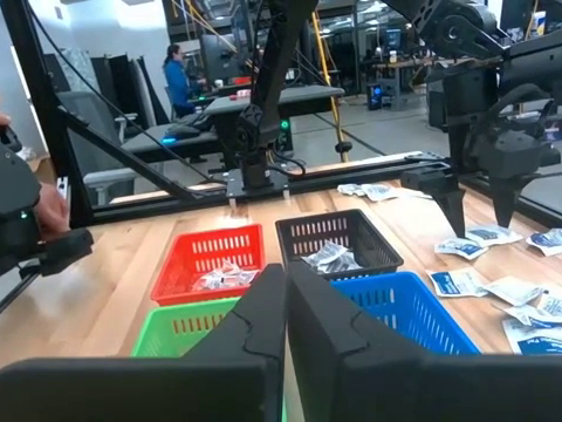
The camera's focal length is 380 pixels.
* **range to point 203,202:** 29.9 inches.
* **distance point 91,342 to point 314,101:** 44.3 inches.
* **Euclidean distance point 151,198 to point 424,24:** 23.6 inches.
* **estimated depth of point 206,276:** 18.6 inches.
* **depth reading for point 151,198:** 31.7 inches.
* **3D distance between point 203,202 and point 408,254:** 16.6 inches.
